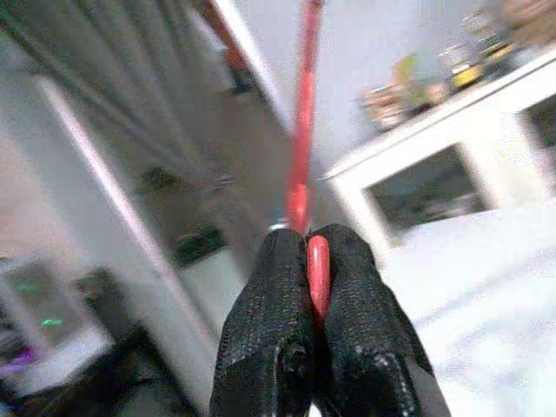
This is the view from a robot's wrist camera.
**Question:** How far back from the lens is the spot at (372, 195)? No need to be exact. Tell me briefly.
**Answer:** Approximately 89 cm.

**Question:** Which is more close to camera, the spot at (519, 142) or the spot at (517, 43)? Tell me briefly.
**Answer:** Should be the spot at (519, 142).

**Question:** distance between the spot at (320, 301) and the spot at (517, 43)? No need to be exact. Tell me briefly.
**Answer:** Looks like 119 cm.

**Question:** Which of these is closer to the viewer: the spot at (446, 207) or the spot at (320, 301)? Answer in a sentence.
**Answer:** It looks like the spot at (320, 301) is nearer.

